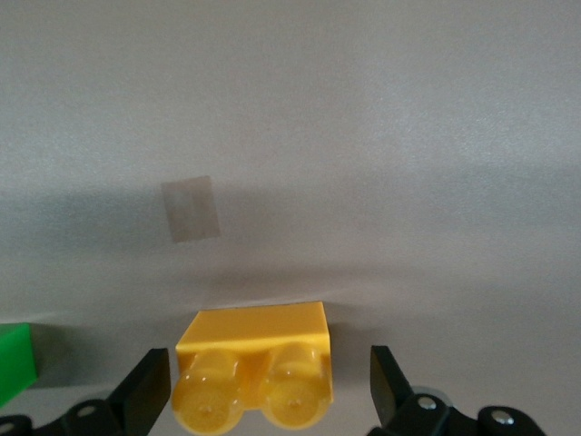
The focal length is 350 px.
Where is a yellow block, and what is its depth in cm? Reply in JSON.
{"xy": [247, 358], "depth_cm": 14.5}
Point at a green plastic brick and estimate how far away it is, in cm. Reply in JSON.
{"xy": [16, 358], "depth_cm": 16.7}
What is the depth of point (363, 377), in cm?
18.4
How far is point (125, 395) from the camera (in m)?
0.115
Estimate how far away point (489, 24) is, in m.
0.163
